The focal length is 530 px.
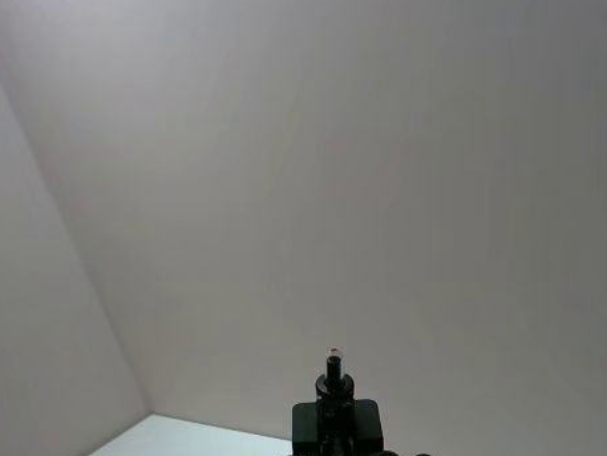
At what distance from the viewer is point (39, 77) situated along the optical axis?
78.9 centimetres

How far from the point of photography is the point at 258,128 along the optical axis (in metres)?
0.539

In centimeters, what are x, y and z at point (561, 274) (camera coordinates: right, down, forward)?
(19.5, 3.5, 38.6)

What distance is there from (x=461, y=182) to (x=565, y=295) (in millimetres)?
118

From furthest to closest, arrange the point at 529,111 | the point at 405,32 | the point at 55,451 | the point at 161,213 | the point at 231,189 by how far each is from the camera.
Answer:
the point at 55,451
the point at 161,213
the point at 231,189
the point at 405,32
the point at 529,111

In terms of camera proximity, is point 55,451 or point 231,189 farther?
point 55,451

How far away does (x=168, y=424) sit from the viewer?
0.862 meters

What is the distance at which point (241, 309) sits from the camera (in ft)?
2.205

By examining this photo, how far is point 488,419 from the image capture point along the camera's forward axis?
476 mm

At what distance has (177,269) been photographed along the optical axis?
73.6 centimetres

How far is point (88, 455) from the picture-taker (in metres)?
0.867

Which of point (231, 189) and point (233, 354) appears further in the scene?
point (233, 354)

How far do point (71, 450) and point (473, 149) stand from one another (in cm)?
80.2

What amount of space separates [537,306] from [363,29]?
0.261 m

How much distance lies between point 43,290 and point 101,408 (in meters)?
0.225

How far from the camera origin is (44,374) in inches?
32.87

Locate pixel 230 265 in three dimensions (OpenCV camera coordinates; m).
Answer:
(-0.090, 0.047, 0.652)

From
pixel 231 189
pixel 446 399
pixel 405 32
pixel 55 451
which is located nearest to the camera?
pixel 405 32

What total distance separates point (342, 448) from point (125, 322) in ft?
2.734

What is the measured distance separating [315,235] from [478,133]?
206 mm

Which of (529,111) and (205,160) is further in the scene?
(205,160)

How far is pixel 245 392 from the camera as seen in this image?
29.15 inches

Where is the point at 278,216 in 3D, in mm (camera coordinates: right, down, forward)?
(-27, -12, 566)
